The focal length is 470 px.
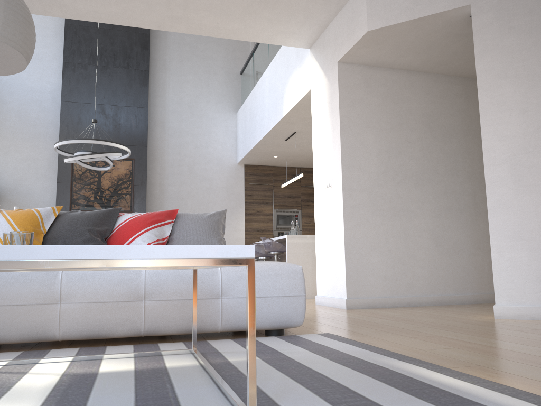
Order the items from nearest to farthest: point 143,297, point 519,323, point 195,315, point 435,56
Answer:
point 195,315 → point 143,297 → point 519,323 → point 435,56

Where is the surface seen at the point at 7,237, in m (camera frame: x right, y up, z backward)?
(-0.94, -0.12, -1.68)

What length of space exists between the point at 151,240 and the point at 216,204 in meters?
6.05

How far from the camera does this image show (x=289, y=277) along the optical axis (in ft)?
8.93

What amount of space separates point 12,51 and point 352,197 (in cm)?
323

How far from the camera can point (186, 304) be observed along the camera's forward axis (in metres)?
2.53

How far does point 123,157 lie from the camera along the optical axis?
22.7 feet

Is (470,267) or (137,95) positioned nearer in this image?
(470,267)

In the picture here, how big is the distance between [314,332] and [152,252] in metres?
1.97

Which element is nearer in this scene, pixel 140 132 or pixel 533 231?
pixel 533 231

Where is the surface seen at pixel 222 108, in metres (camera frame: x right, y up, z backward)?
(-0.98, 1.92, -9.47)

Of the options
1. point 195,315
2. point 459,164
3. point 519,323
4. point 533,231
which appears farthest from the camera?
point 459,164

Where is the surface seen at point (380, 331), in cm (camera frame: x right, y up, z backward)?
(67, -78, -286)

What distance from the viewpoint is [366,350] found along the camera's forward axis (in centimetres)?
214

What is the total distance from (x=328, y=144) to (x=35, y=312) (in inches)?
135

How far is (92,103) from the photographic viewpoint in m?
8.44

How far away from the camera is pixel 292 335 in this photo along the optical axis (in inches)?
104

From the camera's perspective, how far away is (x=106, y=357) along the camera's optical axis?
2.03 metres

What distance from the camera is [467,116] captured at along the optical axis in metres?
5.22

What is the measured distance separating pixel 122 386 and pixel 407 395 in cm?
90

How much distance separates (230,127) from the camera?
372 inches

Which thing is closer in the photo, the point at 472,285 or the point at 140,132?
the point at 472,285

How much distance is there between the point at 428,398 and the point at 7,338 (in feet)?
6.49
